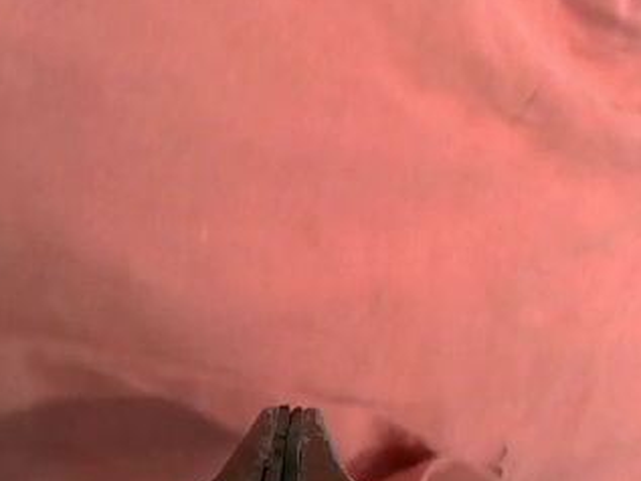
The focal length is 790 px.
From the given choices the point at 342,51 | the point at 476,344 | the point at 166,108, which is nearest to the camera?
the point at 166,108

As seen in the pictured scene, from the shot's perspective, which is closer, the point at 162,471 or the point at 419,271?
the point at 162,471

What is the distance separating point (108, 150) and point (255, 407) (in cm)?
7.0

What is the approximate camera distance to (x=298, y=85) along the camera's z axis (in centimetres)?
18.4

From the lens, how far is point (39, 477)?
15.1cm

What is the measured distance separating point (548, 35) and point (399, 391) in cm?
11.9

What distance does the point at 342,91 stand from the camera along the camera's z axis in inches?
7.59

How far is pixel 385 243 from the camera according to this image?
0.209 meters

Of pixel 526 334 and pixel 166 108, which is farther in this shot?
pixel 526 334

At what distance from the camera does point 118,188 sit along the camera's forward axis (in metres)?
0.157

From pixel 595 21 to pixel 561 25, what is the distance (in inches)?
0.58

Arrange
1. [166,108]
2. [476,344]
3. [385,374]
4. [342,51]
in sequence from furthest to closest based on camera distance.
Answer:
[476,344], [385,374], [342,51], [166,108]

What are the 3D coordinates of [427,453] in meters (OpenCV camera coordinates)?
(0.031, 0.063, 0.227)

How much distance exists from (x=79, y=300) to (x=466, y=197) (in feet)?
0.392

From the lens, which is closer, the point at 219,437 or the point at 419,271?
the point at 219,437

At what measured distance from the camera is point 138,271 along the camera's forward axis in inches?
6.34

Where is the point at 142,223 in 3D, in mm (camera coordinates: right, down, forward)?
(-36, -3, 161)

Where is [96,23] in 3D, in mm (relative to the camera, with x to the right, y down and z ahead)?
(-42, -40, 150)

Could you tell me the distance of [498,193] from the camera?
0.238 meters

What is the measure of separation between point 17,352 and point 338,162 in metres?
0.088

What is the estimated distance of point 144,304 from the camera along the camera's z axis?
6.41 inches

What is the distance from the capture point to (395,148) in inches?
8.16

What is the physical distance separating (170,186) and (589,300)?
17.8 cm
